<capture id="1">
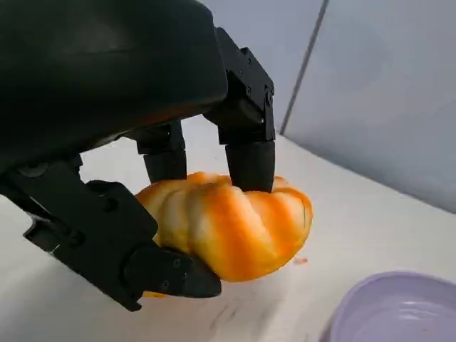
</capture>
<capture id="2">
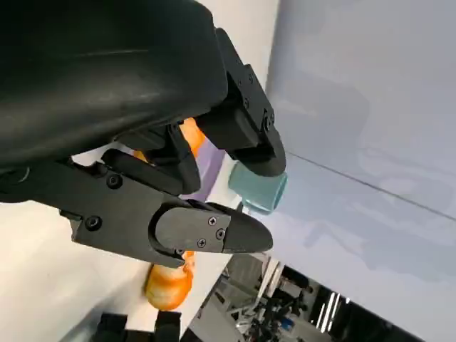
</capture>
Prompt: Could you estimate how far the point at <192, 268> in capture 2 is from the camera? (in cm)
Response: approximately 44.9 centimeters

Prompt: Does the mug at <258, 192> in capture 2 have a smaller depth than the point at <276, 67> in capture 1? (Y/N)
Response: N

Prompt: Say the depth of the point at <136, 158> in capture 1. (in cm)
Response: approximately 31.6 centimeters

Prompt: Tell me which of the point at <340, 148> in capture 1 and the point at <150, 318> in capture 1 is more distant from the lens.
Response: the point at <340, 148> in capture 1

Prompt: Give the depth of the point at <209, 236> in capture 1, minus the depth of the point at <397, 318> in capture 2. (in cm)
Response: -56.8 centimeters

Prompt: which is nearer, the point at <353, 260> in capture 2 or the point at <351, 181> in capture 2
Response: the point at <351, 181> in capture 2

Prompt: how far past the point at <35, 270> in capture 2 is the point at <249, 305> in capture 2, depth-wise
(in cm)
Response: approximately 207.0 centimeters

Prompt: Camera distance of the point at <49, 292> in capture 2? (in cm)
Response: approximately 23.6 centimeters

